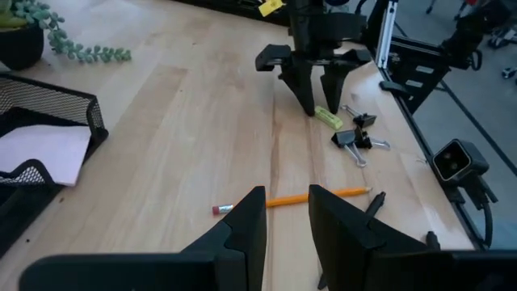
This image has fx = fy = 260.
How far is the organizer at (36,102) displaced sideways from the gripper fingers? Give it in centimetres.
24.3 cm left.
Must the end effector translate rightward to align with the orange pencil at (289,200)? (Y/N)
Y.
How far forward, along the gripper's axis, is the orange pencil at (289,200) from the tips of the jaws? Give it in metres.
Approx. 0.143 m.
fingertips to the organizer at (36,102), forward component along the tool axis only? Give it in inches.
Approx. 6.7 in.
